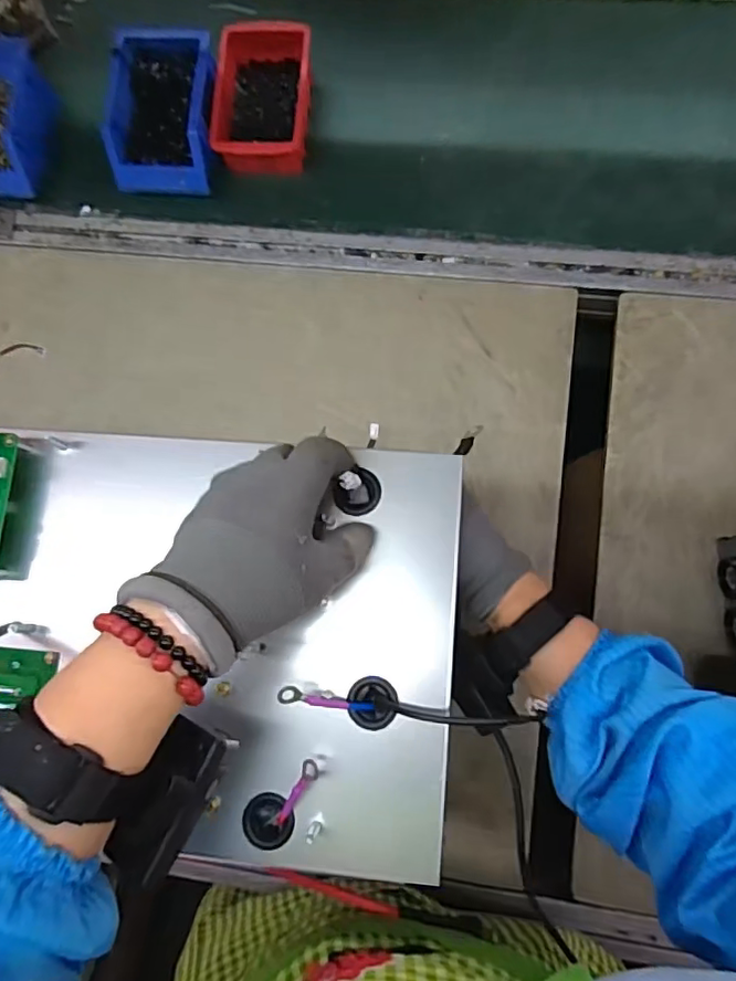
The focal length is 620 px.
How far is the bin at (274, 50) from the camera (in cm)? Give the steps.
Endpoints: (271, 21), (256, 174)
Real span ≈ 17.0 cm
Span in pixels = sqrt((271 - 256)^2 + (174 - 21)^2) = 154 px
Distance from the camera = focal length * real span / span in pixels = 620 * 17.0 / 154 = 68.4 cm
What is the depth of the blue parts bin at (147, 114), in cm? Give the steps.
Endpoints: (161, 29), (155, 194)
Real span ≈ 18.2 cm
Span in pixels = sqrt((161 - 155)^2 + (194 - 29)^2) = 165 px
Distance from the camera = focal length * real span / span in pixels = 620 * 18.2 / 165 = 68.4 cm
